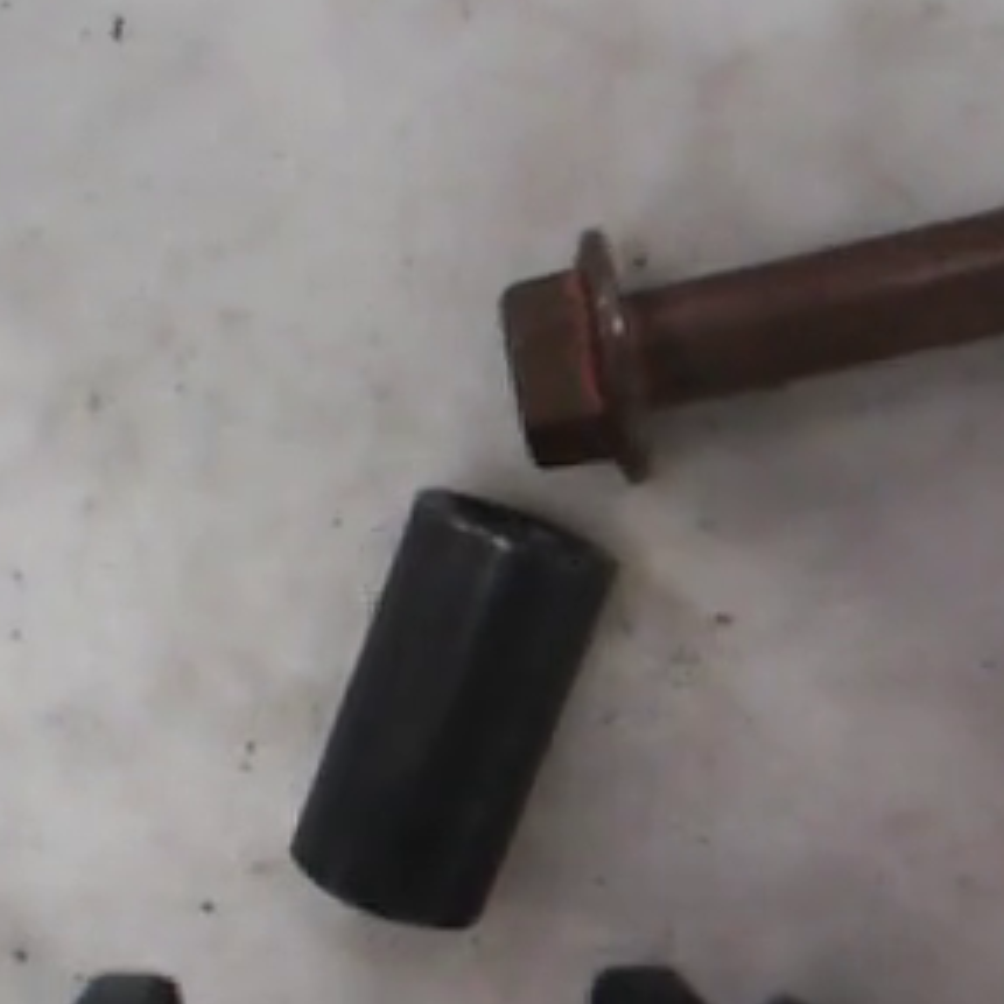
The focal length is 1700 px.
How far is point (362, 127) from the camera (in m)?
0.146
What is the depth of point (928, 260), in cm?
13.1
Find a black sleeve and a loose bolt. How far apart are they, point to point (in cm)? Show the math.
Black sleeve: pixel (460, 704), depth ≈ 13.6 cm
Loose bolt: pixel (984, 281), depth ≈ 13.0 cm
Gap in the image plane ≈ 5.1 cm
Depth gap = 13.6 − 13.0 = 0.6 cm
Distance = √(gap in the image plane² + depth gap²) = √(5.1² + 0.6²) = 5.1 cm
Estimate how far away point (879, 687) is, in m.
0.145
